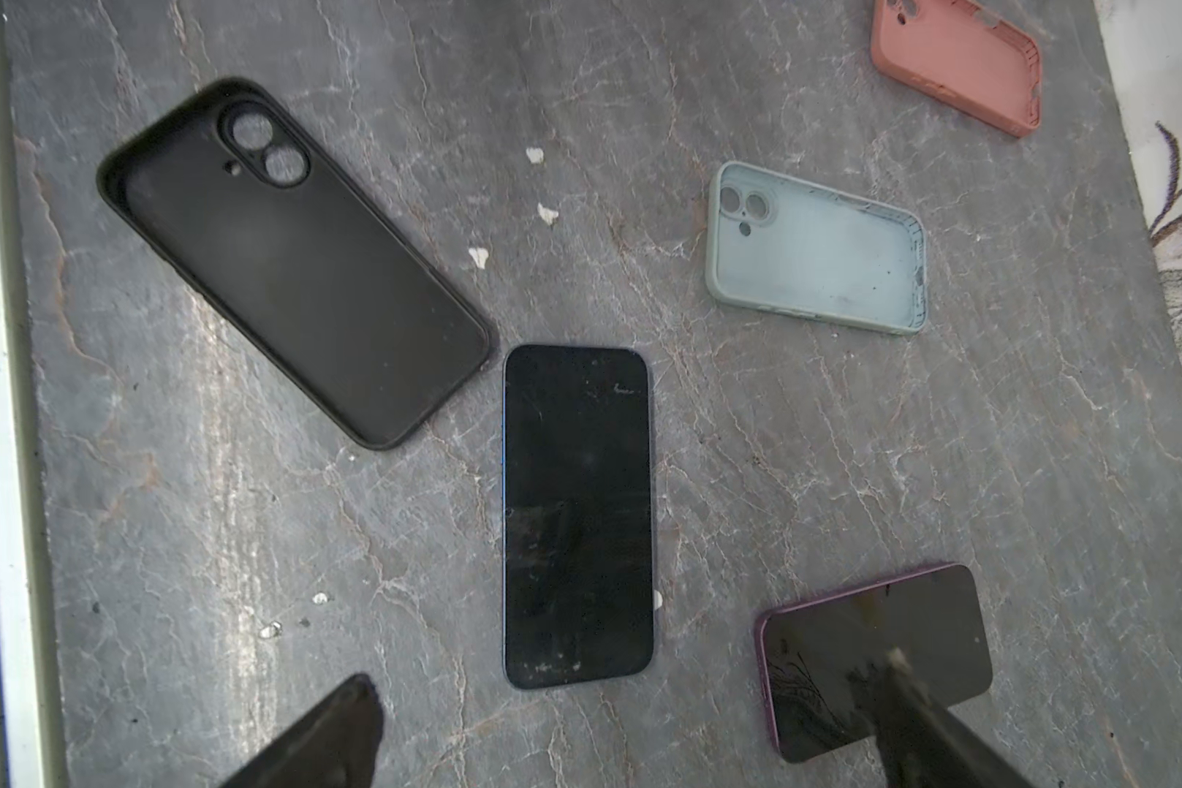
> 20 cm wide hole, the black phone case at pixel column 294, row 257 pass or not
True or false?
True
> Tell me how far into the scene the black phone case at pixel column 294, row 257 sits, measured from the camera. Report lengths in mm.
About 215 mm.
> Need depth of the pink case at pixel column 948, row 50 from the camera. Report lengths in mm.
352 mm, roughly.
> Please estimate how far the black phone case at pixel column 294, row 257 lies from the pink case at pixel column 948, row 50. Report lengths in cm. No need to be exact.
It's about 44 cm.
